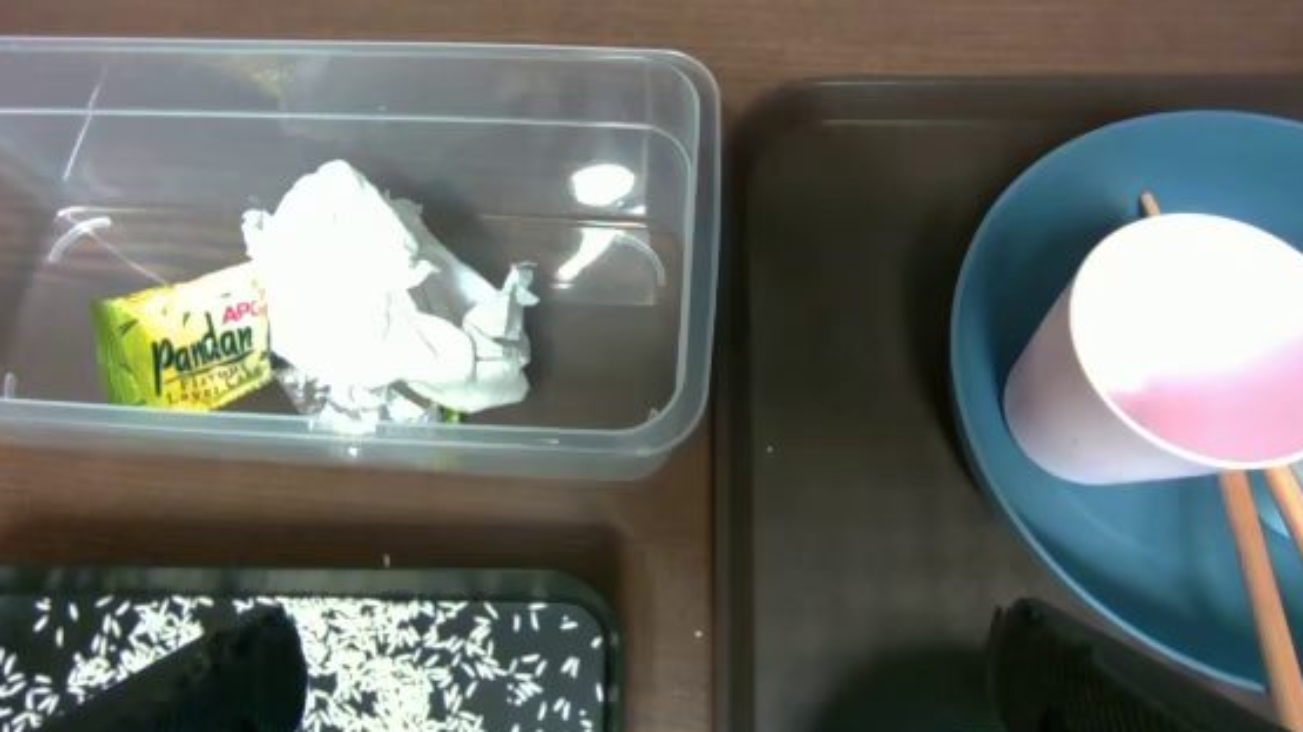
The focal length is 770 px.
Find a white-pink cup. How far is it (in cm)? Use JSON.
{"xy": [1189, 369], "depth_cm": 25.3}
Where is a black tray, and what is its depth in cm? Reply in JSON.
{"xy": [872, 561], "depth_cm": 28.0}
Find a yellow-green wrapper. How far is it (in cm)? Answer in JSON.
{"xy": [181, 334], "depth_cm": 30.9}
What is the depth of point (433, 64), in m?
0.251
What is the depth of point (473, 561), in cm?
29.1
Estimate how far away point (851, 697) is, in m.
0.266
